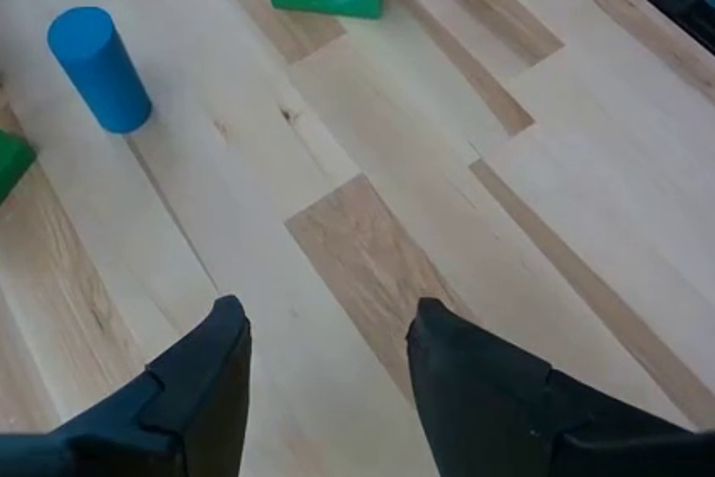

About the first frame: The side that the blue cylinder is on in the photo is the left.
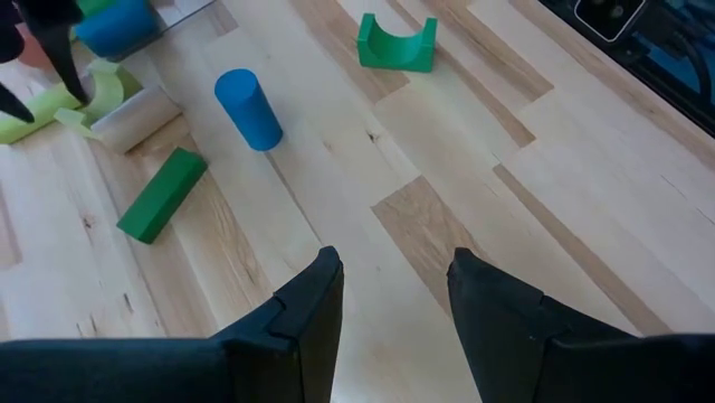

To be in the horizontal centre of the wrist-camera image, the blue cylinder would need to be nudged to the right.
